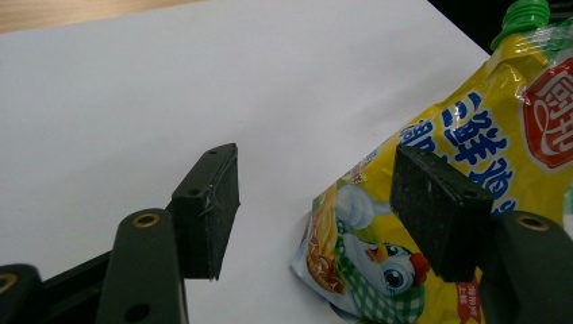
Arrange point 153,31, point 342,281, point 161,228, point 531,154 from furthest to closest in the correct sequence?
point 153,31 → point 342,281 → point 531,154 → point 161,228

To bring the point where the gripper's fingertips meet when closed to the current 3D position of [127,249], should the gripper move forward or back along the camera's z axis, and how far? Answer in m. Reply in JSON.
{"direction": "back", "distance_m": 0.052}

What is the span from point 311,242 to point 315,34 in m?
0.29

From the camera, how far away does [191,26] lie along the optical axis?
316 mm

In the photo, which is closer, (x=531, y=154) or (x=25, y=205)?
(x=531, y=154)

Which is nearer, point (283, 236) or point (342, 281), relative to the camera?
point (342, 281)

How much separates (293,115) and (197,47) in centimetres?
12.2

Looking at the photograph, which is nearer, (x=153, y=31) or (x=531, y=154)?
(x=531, y=154)

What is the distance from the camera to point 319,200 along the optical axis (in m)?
0.22

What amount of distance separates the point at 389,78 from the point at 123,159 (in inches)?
13.04

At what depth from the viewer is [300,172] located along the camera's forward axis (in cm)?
26.8

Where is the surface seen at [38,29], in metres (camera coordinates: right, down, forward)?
(-0.215, -0.115, 0.252)

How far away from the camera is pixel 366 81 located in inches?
14.63

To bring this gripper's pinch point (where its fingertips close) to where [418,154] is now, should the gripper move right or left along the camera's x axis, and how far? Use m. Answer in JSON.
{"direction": "right", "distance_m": 0.033}

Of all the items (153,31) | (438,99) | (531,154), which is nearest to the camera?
(531,154)

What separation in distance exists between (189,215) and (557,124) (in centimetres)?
13.2

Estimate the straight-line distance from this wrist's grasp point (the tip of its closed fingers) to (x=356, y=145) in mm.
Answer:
209

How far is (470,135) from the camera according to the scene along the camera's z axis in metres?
0.14

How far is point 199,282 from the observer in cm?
19.4

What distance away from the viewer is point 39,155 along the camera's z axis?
201 millimetres

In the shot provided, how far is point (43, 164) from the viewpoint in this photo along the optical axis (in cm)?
19.9

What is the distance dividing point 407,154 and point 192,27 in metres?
0.30

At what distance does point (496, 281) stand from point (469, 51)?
57.2cm

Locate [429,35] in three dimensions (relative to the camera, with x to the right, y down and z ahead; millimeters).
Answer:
(241, -215, 493)

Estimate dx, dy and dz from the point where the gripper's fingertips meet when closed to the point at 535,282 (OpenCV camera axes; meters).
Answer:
(0.034, 0.019, -0.060)

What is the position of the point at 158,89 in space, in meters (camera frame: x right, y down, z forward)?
(-0.114, -0.065, 0.261)

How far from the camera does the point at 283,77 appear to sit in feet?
1.06
